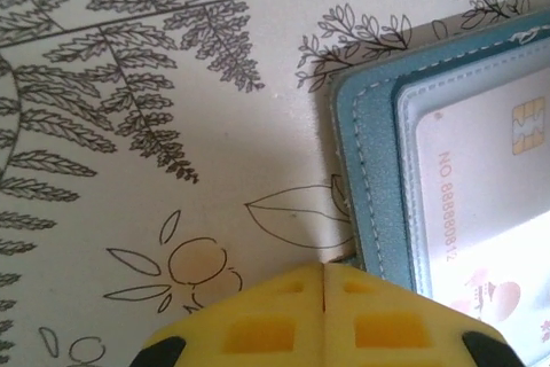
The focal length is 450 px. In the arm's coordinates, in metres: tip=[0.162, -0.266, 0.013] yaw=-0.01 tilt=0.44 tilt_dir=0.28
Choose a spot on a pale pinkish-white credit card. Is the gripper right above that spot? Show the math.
Pale pinkish-white credit card: at (515, 158)
Spot straight below the gripper: (319, 278)
Error right in the image: about 0.043 m
Error up in the image: about 0.022 m
Image right, in the arm's axes = (cos(yaw), sin(yaw)) = (cos(-0.01), sin(-0.01)) = (1.000, -0.010)
Image up, in the arm's axes = (-sin(yaw), cos(yaw)) = (0.010, 1.000)
Move = error right * image right + error up * image up = 0.043 * (1.000, -0.010) + 0.022 * (0.010, 1.000) = (0.043, 0.022) m
Goal = tip + move = (0.162, -0.266) + (0.043, 0.022) = (0.205, -0.244) m
Length of the move = sqrt(0.043^2 + 0.022^2) = 0.048 m
Lined up (within 0.02 m)? 0.048 >= 0.02, so no
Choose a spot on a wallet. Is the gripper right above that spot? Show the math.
Wallet: at (497, 145)
Spot straight below the gripper: (319, 278)
Error right in the image: about 0.038 m
Error up in the image: about 0.026 m
Image right, in the arm's axes = (cos(yaw), sin(yaw)) = (cos(-0.01), sin(-0.01)) = (1.000, -0.010)
Image up, in the arm's axes = (-sin(yaw), cos(yaw)) = (0.010, 1.000)
Move = error right * image right + error up * image up = 0.038 * (1.000, -0.010) + 0.026 * (0.010, 1.000) = (0.038, 0.026) m
Goal = tip + move = (0.162, -0.266) + (0.038, 0.026) = (0.200, -0.240) m
Length of the move = sqrt(0.038^2 + 0.026^2) = 0.046 m
Lined up (within 0.02 m)? 0.046 >= 0.02, so no
